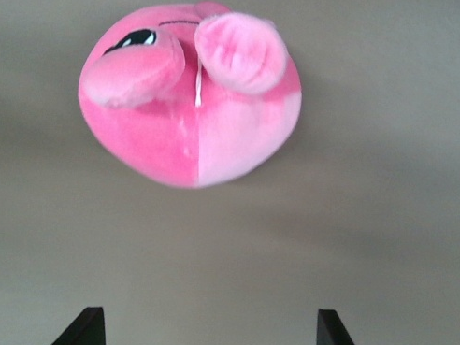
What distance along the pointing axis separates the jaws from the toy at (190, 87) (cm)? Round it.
About 8 centimeters
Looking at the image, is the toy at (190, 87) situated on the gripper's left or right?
Left
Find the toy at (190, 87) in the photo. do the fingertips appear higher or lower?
Lower
